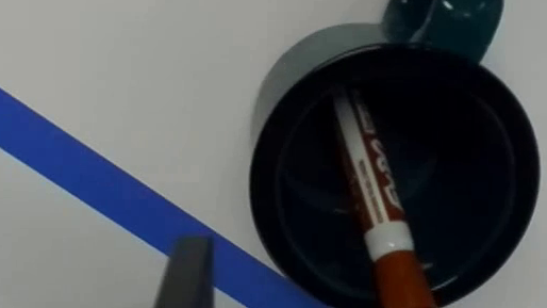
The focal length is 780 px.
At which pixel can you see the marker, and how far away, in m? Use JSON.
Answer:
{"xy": [379, 206], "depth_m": 0.291}

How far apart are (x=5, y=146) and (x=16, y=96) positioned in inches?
0.94

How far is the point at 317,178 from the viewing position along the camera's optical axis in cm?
34.6

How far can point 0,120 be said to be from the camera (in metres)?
0.346

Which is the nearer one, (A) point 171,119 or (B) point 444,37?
(B) point 444,37

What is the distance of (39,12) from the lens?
1.093ft

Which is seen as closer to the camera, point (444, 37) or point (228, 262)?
point (444, 37)

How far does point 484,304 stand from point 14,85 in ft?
0.811

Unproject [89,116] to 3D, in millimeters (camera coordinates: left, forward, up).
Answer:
(82, 348, 17)

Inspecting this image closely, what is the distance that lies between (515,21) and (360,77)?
11.6 centimetres

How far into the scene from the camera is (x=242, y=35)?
0.342 m

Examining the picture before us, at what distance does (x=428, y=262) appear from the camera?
298mm

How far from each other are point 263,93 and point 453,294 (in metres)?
0.116

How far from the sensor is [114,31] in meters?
0.338

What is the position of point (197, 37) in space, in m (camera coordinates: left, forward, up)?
(0.033, 0.341, 0.050)

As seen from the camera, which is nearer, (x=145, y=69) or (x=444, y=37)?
(x=444, y=37)

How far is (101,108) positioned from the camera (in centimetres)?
34.7

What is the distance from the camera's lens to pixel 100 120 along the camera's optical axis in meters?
0.349
